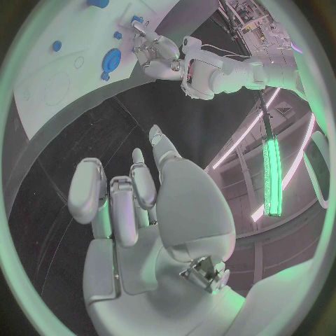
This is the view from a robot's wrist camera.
**Question:** Compared to point [92, 92], how much farther from the lens is point [105, 160]? A rough figure will do. Say it as you would aloud.
**Answer:** Fifty-three centimetres.

**Question:** Compared to point [105, 86], how much farther from the lens is point [114, 160]? A rough figure will do. Say it as you would aloud.
**Answer:** Fifty-three centimetres.

**Question:** Compared to point [112, 107], how much farther from the lens is point [215, 110]? A rough figure will do. Say it as you would aloud.
**Answer:** Seventeen centimetres.

